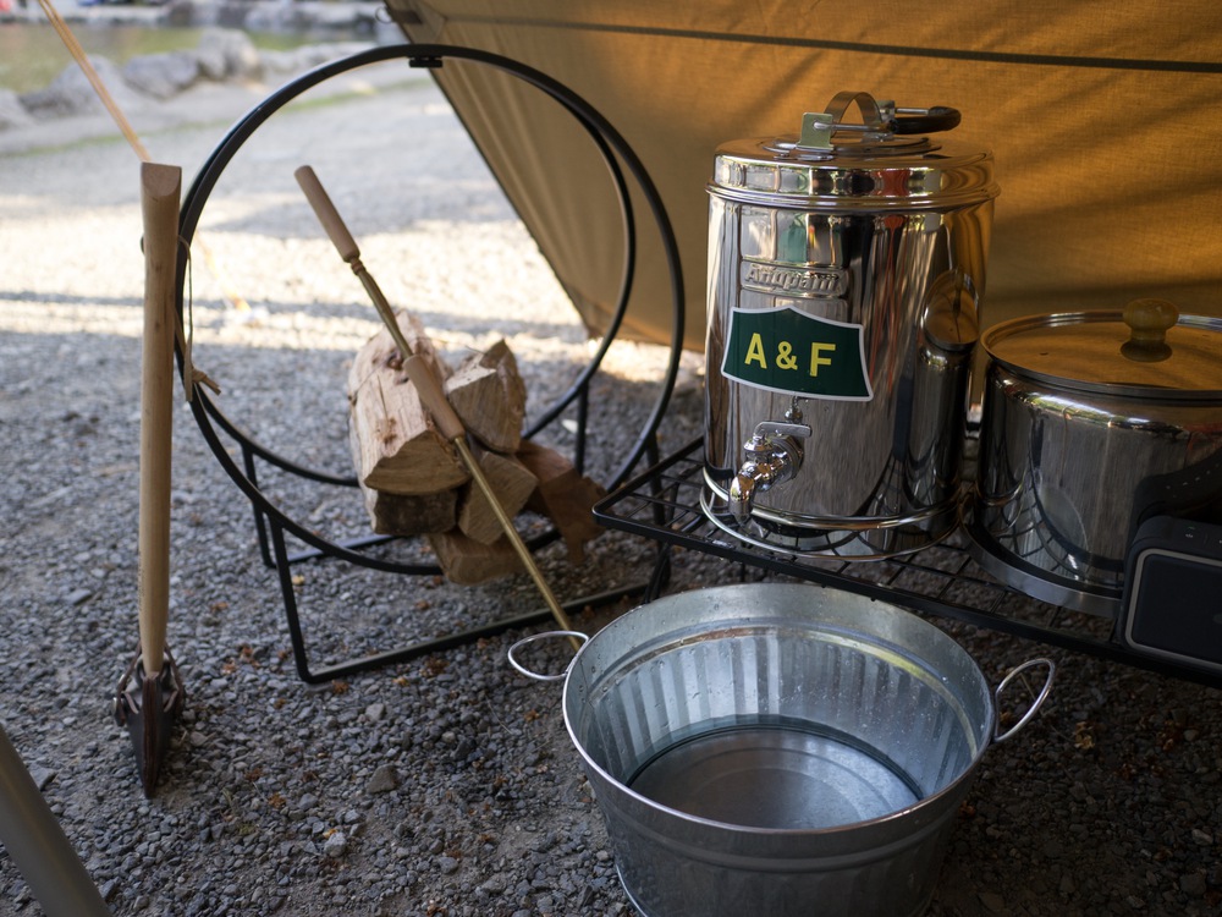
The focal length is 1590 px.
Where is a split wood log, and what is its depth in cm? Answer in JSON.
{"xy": [397, 421], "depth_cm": 165.1}
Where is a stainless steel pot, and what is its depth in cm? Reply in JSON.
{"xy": [843, 328], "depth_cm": 127.9}
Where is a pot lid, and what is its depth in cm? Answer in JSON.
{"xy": [858, 160], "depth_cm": 125.6}
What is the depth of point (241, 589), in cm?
184.1
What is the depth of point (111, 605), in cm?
181.6
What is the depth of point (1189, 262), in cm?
154.3
